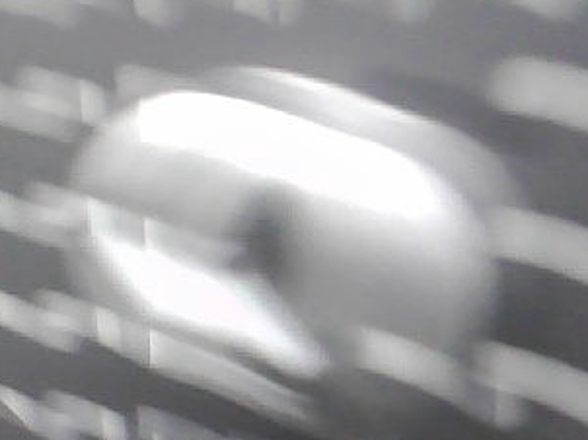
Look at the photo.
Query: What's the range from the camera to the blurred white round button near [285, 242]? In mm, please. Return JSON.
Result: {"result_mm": 114}
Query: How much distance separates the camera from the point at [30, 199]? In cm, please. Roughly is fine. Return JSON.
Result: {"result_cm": 13}
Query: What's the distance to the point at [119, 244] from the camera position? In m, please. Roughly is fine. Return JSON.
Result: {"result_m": 0.12}
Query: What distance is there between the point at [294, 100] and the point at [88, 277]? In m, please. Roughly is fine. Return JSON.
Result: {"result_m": 0.04}
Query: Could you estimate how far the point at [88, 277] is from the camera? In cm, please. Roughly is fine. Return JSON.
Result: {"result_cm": 13}
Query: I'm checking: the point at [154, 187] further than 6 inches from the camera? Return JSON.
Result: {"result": false}
